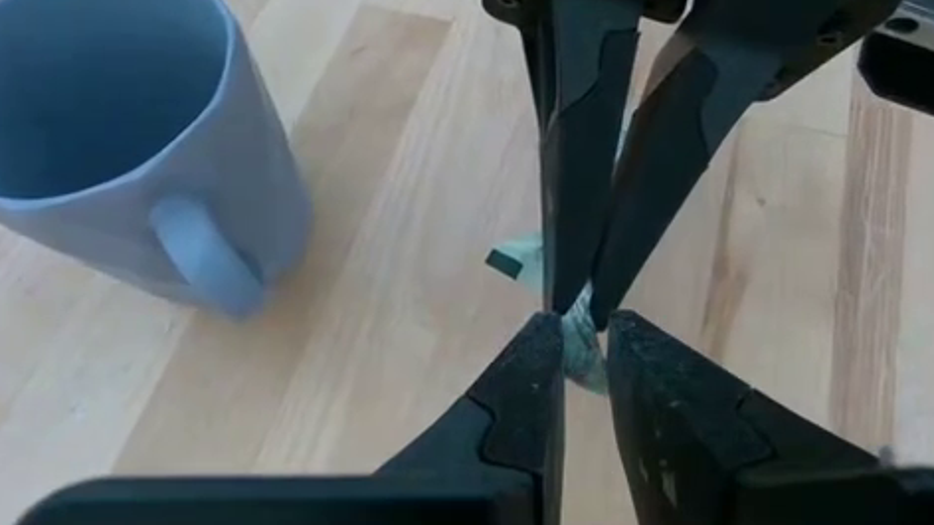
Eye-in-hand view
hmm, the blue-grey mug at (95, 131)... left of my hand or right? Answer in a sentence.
For alignment with the blue-grey mug at (95, 131), the direction of travel is left.
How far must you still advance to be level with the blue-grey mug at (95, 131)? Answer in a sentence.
Depth-wise, along the approach, the blue-grey mug at (95, 131) lies in front of the fingers by 11.4 cm.
